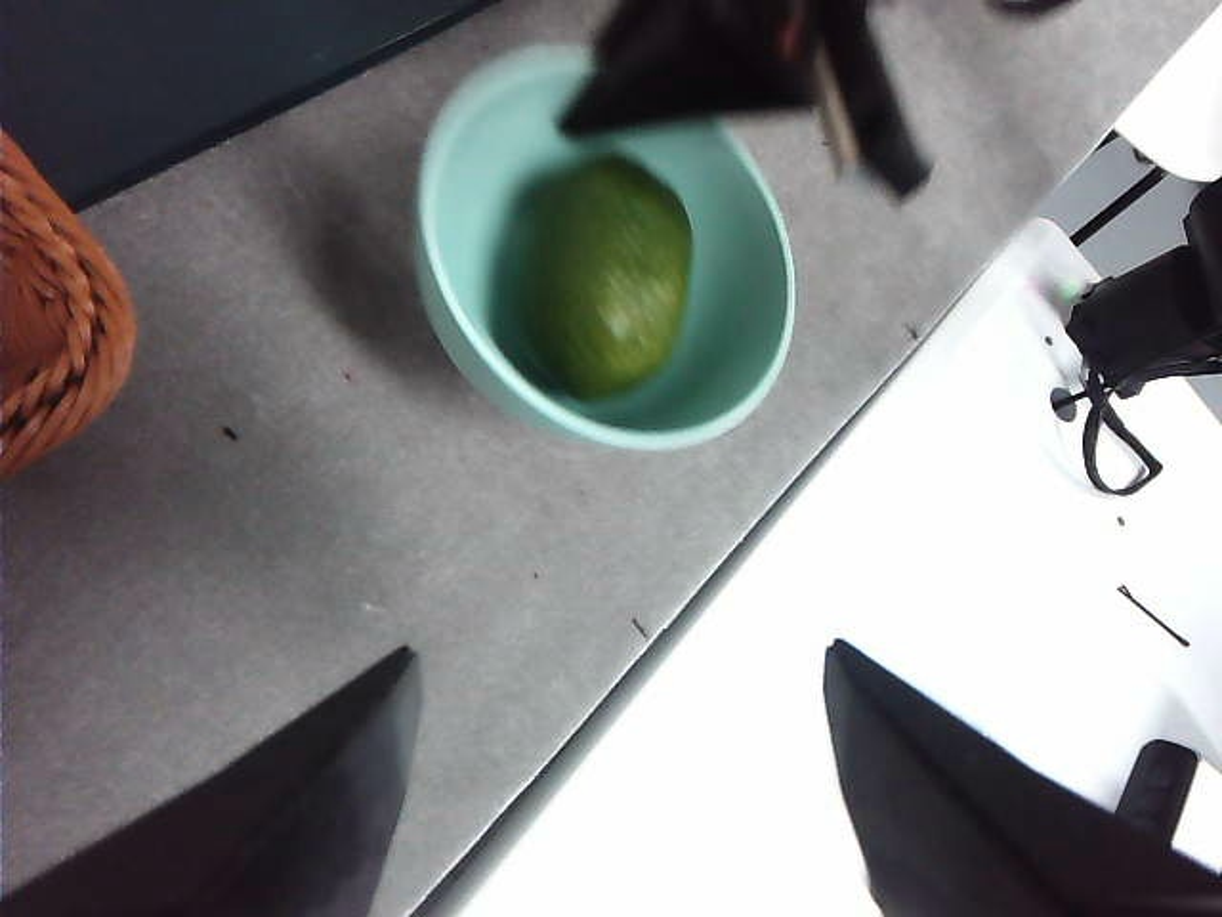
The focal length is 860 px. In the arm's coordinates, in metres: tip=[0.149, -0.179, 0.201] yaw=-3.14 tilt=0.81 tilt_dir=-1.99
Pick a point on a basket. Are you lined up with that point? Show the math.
Basket: pixel (58, 306)
Going straight down, the gripper lands at: (405, 740)
Gap right in the image ≈ -0.106 m
Gap up in the image ≈ 0.097 m
Image right, in the arm's axes = (cos(yaw), sin(yaw)) = (cos(-3.14), sin(-3.14)) = (-1.000, -0.002)
Image up, in the arm's axes = (-sin(yaw), cos(yaw)) = (0.002, -1.000)
Move = gap right × image right + gap up × image up = -0.106 × (-1.000, -0.002) + 0.097 × (0.002, -1.000) = (0.106, -0.097) m
Goal = tip + move = (0.149, -0.179) + (0.106, -0.097) = (0.255, -0.276) m
Distance to move = √(0.106² + (-0.097)²) = 0.144 m
Lined up (within 0.02 m)? 0.144 ≥ 0.02, so no
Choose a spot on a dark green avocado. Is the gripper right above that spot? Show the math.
Dark green avocado: pixel (608, 277)
Going straight down, the gripper lands at: (405, 740)
Gap right in the image ≈ 0.037 m
Gap up in the image ≈ 0.135 m
Image right, in the arm's axes = (cos(yaw), sin(yaw)) = (cos(-3.14), sin(-3.14)) = (-1.000, -0.002)
Image up, in the arm's axes = (-sin(yaw), cos(yaw)) = (0.002, -1.000)
Move = gap right × image right + gap up × image up = 0.037 × (-1.000, -0.002) + 0.135 × (0.002, -1.000) = (-0.037, -0.135) m
Goal = tip + move = (0.149, -0.179) + (-0.037, -0.135) = (0.112, -0.314) m
Distance to move = √((-0.037)² + (-0.135)²) = 0.140 m
Lined up (within 0.02 m)? 0.140 ≥ 0.02, so no
